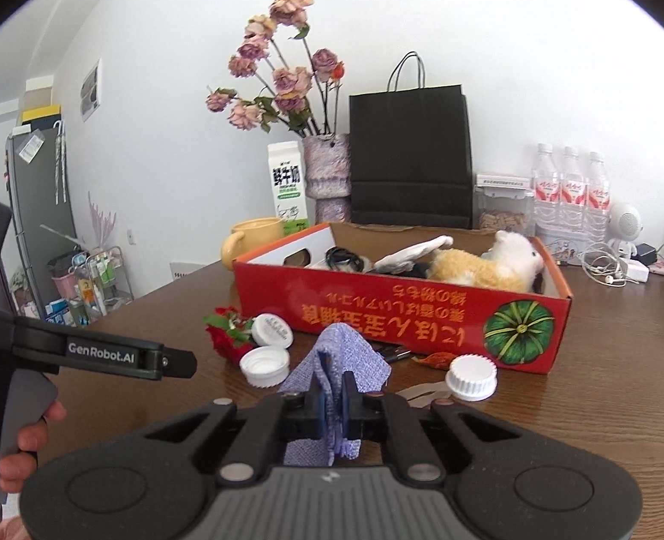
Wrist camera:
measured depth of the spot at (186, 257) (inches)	49.6
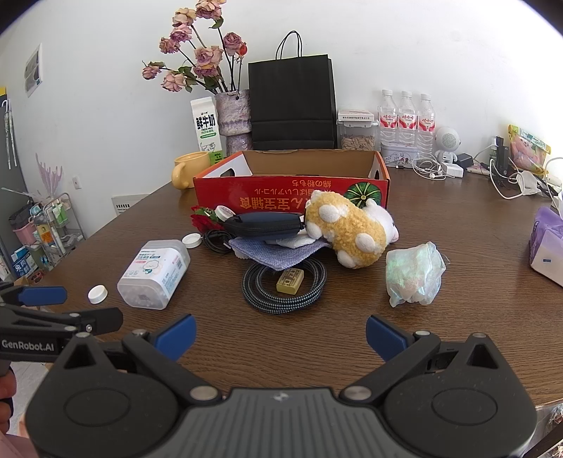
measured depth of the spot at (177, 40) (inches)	19.9
